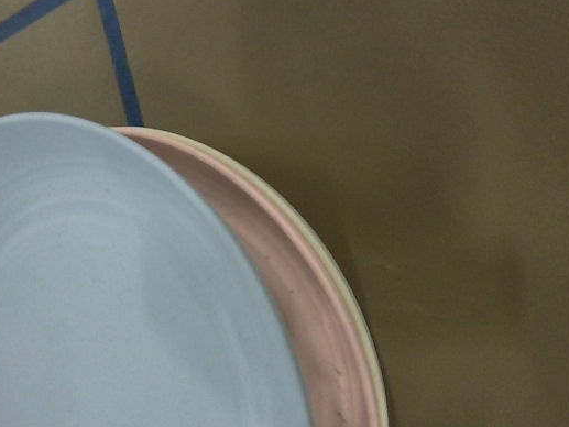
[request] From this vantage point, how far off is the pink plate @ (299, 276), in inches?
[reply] ~7.6 inches
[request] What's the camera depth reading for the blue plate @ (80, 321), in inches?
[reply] ~8.0 inches
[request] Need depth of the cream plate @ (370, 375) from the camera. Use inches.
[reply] ~7.3 inches
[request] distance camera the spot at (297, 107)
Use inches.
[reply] ~8.1 inches
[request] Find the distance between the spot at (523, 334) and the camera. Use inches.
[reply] ~7.1 inches
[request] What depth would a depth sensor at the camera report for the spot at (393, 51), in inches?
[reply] ~7.3 inches
